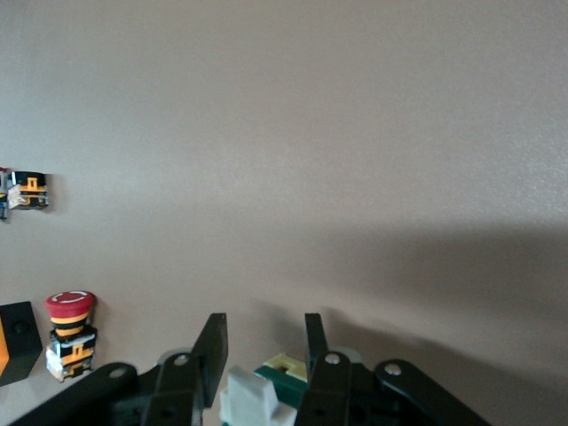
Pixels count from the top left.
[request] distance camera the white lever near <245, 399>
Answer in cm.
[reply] It's 14.6cm away.
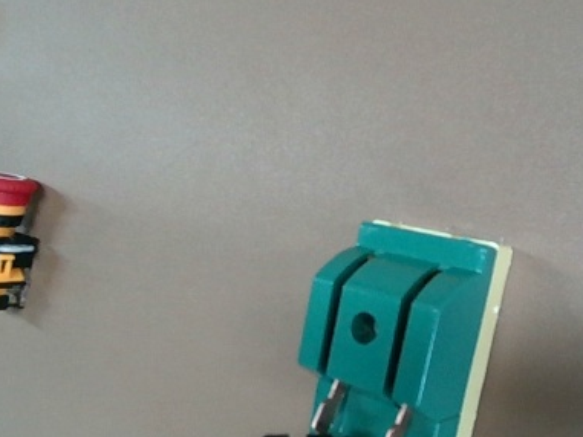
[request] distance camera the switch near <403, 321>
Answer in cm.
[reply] It's 15.6cm away.
